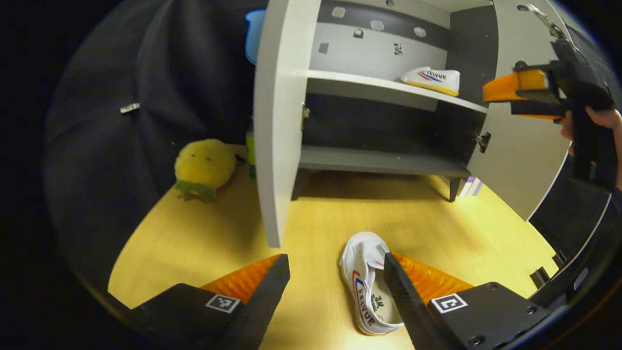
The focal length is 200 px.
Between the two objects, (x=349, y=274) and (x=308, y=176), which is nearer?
(x=349, y=274)

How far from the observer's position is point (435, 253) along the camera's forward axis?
33.2cm

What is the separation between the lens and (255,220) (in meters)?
0.403

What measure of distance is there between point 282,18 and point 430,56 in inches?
26.25

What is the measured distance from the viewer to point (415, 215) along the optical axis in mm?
438

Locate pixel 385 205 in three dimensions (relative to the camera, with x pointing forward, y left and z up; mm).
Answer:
(472, -187, -89)

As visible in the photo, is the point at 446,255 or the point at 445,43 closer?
the point at 446,255

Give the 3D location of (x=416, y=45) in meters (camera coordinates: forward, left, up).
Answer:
(0.456, -0.338, 0.492)

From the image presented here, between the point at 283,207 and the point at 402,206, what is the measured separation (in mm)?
361

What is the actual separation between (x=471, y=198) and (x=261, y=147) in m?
0.678

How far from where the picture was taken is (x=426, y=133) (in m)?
0.634

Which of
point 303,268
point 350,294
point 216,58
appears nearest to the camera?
point 350,294

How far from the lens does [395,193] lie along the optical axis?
1.688ft

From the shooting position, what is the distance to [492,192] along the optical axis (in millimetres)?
527

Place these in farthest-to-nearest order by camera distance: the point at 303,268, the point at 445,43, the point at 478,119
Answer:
the point at 445,43 → the point at 478,119 → the point at 303,268

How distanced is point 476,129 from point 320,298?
0.566 meters

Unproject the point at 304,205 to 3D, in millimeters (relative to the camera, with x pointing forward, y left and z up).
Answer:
(457, 16, -81)

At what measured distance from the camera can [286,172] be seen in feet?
0.763

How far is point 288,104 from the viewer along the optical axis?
0.185 metres

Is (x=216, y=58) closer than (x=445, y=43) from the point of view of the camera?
No

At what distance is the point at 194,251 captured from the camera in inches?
12.14

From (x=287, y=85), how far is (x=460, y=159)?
1.751 feet

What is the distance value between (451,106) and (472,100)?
4.08 inches
